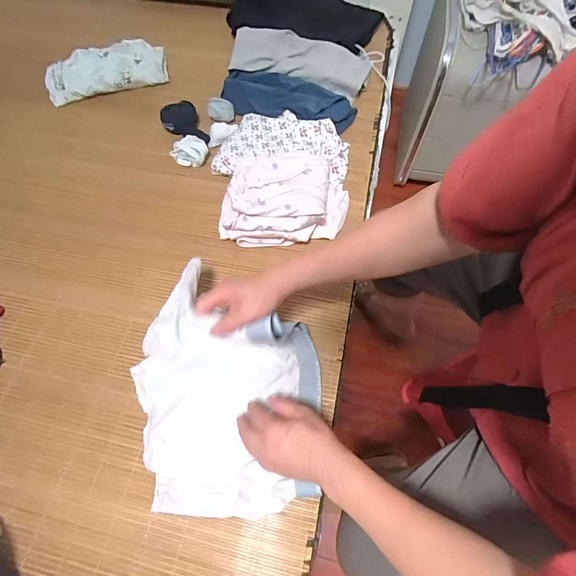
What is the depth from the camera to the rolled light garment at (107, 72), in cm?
86.2
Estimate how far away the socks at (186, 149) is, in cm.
74.7
